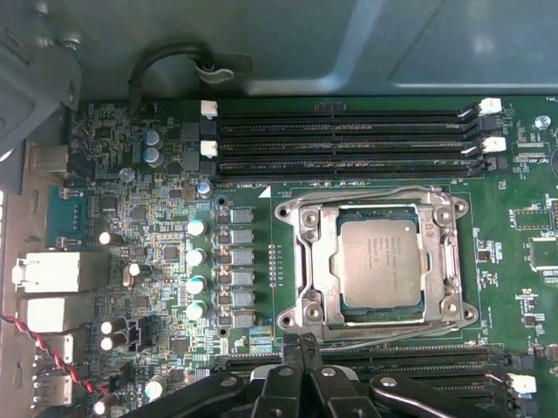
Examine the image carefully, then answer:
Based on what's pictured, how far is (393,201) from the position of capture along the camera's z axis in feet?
0.590

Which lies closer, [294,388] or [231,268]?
[294,388]

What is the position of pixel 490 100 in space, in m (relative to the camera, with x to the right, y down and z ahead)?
(0.106, -0.057, 0.171)

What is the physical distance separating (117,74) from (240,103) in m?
0.061

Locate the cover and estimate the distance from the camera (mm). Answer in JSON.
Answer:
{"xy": [324, 266], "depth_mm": 171}

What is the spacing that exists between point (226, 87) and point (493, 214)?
0.158 meters

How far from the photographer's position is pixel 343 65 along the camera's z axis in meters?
0.165

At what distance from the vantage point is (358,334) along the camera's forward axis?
173 mm

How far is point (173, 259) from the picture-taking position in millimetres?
176

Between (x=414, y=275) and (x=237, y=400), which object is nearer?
(x=237, y=400)

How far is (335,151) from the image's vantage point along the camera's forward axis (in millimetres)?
182

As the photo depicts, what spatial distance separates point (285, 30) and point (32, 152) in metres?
0.124

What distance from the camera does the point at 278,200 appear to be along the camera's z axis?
0.181 m

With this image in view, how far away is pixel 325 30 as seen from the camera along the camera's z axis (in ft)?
0.464

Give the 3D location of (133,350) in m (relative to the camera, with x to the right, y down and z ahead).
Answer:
(-0.068, 0.064, 0.159)

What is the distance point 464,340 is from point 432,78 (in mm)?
135

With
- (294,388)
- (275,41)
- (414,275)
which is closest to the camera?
(294,388)

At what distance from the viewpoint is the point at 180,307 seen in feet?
0.569

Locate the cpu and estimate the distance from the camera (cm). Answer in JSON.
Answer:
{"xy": [380, 260], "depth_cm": 17.0}
